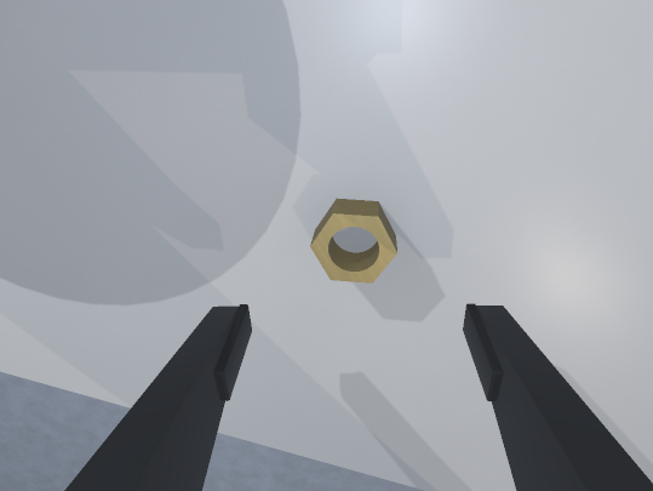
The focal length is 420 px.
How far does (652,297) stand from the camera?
4.51 inches

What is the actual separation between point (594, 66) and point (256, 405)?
142 millimetres

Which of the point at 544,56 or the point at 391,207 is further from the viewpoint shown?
the point at 391,207

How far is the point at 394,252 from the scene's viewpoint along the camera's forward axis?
0.344ft

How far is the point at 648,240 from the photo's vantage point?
0.107 metres

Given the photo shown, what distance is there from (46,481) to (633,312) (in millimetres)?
2159

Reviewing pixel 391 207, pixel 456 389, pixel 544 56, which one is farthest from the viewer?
pixel 456 389

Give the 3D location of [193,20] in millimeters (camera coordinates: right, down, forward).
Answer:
(-30, -50, 94)

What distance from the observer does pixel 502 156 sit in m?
0.101

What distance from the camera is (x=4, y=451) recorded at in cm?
162.4

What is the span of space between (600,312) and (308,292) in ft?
0.280

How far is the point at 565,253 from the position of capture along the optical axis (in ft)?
0.364

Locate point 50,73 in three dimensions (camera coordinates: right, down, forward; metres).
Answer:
(-0.066, -0.041, 0.104)

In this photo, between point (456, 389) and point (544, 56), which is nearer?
point (544, 56)

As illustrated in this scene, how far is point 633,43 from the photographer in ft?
0.284

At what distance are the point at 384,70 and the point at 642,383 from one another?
126 millimetres

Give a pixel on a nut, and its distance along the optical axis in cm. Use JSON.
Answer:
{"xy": [354, 261], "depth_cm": 11.4}

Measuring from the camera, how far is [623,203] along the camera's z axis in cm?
10.3
